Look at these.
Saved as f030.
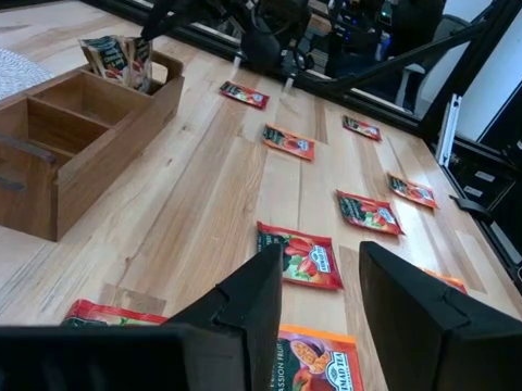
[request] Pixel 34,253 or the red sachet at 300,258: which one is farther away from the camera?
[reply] red sachet at 300,258
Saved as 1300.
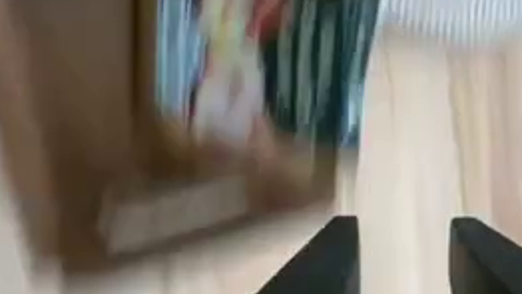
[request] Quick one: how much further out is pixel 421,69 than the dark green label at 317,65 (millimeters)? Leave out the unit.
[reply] 96
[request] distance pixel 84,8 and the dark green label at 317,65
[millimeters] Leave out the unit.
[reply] 75
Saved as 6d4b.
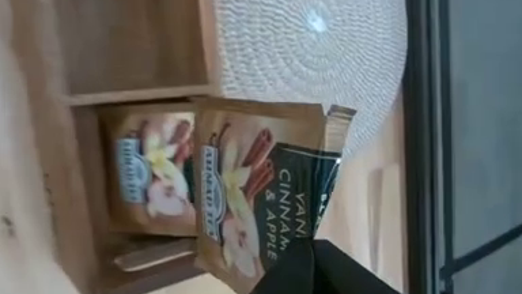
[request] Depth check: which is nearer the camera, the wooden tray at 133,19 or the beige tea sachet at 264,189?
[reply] beige tea sachet
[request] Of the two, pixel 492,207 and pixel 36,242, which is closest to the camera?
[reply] pixel 36,242
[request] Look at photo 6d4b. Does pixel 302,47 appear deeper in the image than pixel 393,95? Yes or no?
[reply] no
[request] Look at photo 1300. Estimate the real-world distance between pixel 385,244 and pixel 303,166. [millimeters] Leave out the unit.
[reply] 116
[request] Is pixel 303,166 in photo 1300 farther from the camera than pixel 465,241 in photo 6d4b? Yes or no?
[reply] no
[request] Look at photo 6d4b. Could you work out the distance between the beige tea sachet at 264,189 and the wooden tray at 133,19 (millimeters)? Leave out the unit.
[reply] 146
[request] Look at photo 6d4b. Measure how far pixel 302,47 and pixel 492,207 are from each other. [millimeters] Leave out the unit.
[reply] 2260
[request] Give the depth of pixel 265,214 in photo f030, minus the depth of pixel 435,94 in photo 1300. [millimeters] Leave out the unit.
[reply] 86
